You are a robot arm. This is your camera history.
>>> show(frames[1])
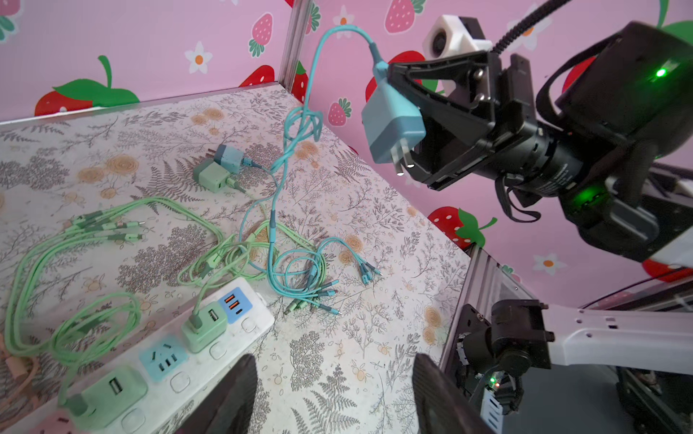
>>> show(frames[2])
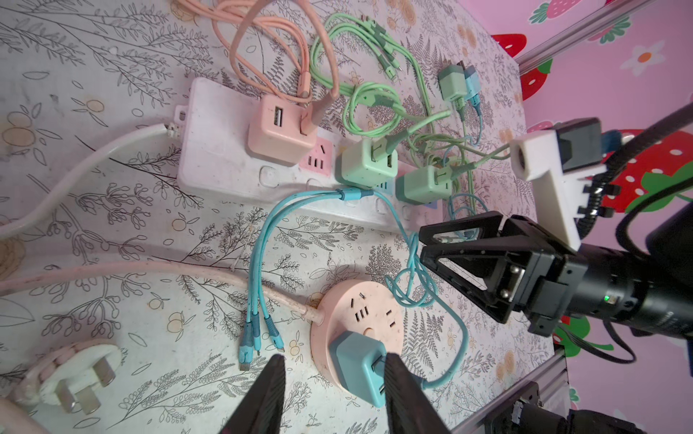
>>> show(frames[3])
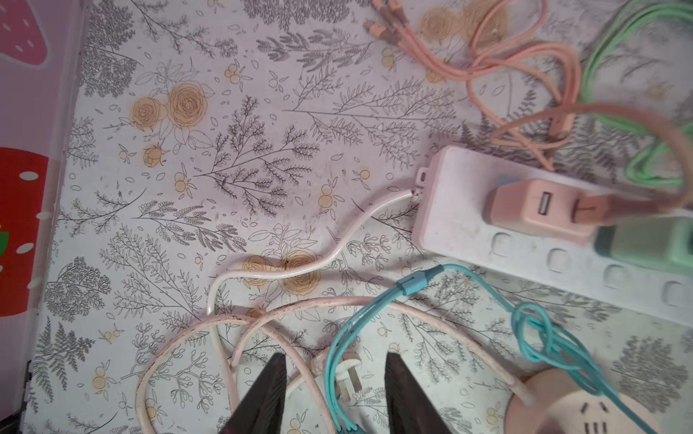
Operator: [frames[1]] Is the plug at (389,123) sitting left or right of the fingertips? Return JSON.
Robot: {"value": "right"}
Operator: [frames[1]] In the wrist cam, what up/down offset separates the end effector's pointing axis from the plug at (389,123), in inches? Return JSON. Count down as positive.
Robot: {"down_in": -2.8}
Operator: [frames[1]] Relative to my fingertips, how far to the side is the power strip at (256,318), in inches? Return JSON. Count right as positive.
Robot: {"right_in": -3.9}
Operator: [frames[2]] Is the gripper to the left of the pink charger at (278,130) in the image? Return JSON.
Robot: {"value": false}
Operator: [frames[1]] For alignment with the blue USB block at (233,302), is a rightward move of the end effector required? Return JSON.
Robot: {"value": false}
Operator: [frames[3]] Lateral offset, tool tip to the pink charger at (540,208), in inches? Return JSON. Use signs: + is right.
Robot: {"right_in": 4.7}
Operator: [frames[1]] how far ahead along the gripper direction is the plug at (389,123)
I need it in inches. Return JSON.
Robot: {"value_in": 4.9}
